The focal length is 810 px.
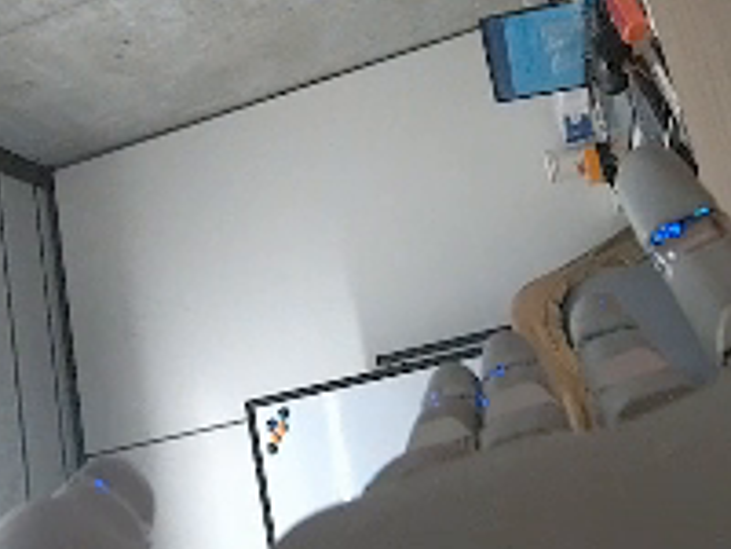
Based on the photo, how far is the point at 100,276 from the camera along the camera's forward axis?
2.504m

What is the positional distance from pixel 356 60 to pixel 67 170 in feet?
3.349

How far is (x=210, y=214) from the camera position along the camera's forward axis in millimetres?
2465

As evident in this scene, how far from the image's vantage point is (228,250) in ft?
7.960

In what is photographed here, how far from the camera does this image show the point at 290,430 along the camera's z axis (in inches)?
80.00

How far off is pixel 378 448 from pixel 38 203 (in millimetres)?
1334

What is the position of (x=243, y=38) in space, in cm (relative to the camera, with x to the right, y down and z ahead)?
(-33.4, -57.9, 210.8)

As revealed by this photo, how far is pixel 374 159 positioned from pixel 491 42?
735mm

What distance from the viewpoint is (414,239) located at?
231.2 cm

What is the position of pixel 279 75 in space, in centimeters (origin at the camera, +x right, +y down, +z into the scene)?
(-26.6, -54.9, 237.5)

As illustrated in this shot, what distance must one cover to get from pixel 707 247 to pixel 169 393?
235.8cm

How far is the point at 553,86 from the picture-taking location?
5.801 feet

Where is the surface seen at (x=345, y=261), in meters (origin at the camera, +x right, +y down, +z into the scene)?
(-0.069, -0.038, 2.341)

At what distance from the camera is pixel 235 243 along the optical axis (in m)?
2.426

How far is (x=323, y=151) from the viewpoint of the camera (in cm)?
242.4

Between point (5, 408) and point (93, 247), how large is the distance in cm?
58.0

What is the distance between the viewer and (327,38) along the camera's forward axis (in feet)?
7.289
